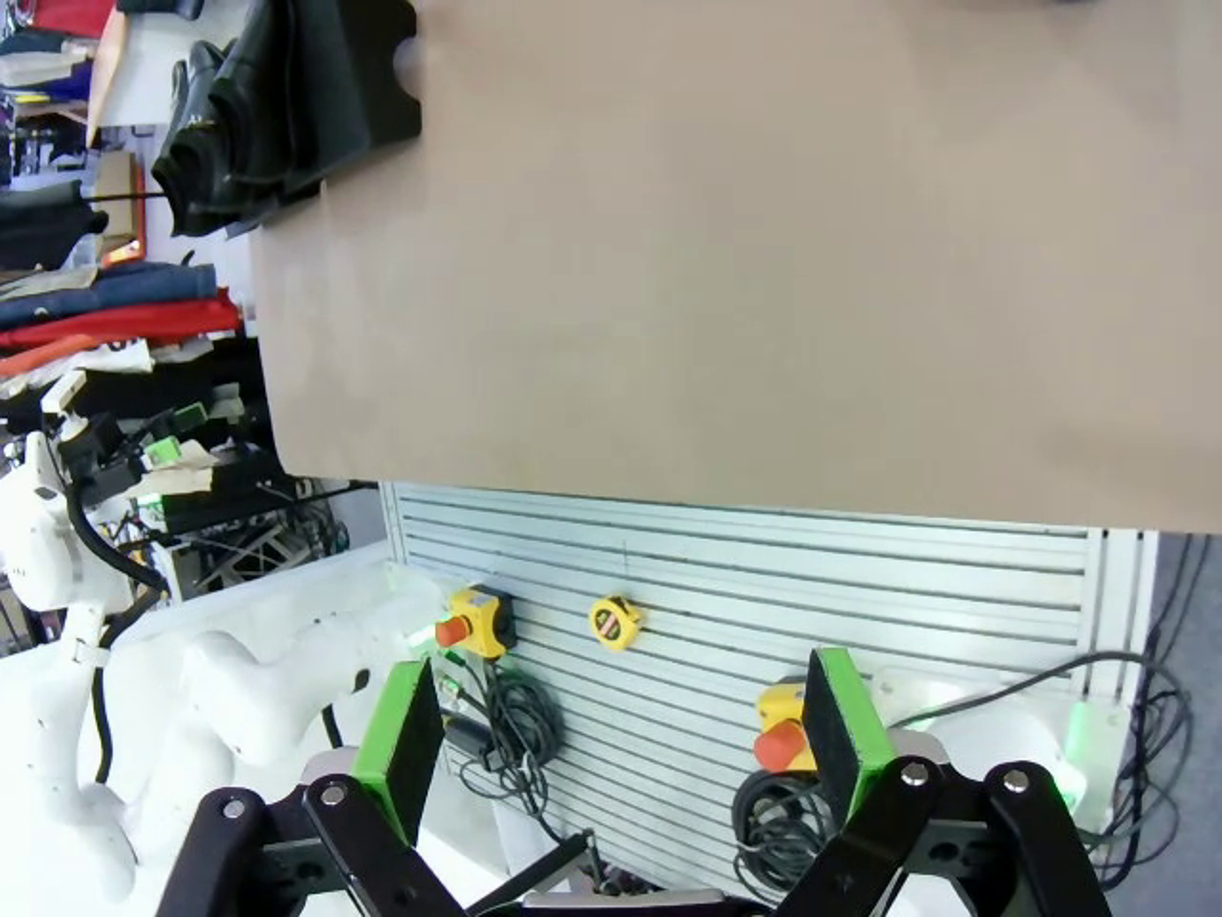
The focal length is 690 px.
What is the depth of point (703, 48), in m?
0.421
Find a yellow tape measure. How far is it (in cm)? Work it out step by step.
Position in the image: (613, 616)
Endpoints: (593, 605), (633, 638)
Size in the image = sqrt((633 - 593)^2 + (638 - 605)^2) = 52 px
Physical size ≈ 6.1 cm
Distance from the camera = focal length * physical size / size in the image = 690 * 6.1 / 52 = 80.9 cm
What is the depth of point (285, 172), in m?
0.655
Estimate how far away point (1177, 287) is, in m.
0.271
